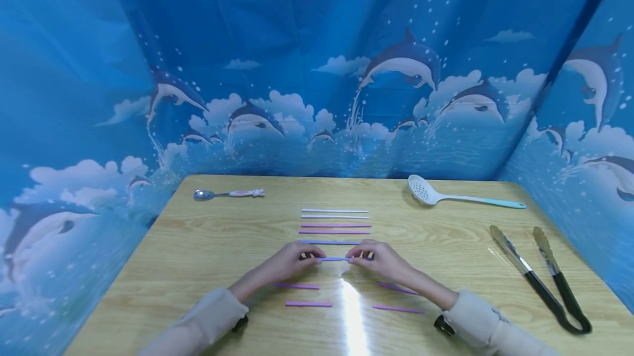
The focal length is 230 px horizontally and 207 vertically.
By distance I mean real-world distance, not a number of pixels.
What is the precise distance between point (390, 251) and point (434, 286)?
0.086 m

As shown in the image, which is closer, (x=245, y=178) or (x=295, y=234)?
(x=295, y=234)

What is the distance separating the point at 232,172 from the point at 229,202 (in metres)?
0.143

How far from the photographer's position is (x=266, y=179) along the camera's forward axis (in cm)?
71.2

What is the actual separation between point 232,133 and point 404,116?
45.4 centimetres

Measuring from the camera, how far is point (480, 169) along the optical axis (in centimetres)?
71.1

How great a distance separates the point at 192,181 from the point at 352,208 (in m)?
0.476

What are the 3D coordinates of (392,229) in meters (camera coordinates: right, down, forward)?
(0.184, 0.139, 0.575)

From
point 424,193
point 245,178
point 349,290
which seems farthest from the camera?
point 245,178

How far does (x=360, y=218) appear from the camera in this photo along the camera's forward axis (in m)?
0.597

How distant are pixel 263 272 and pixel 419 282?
0.259 metres

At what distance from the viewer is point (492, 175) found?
0.737 m

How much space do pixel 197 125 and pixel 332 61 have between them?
39.8cm

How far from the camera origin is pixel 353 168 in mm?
695

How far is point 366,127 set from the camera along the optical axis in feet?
1.986

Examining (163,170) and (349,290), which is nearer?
(349,290)

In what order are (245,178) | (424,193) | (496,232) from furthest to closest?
(245,178) > (424,193) > (496,232)

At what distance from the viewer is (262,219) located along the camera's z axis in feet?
1.954

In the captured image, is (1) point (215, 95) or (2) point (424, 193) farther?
(2) point (424, 193)

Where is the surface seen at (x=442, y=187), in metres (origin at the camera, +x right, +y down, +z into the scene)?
(0.355, 0.030, 0.670)

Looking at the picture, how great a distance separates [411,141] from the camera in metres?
0.659

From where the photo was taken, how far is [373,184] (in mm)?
701

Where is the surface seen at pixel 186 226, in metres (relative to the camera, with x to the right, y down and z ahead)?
(-0.325, 0.132, 0.585)
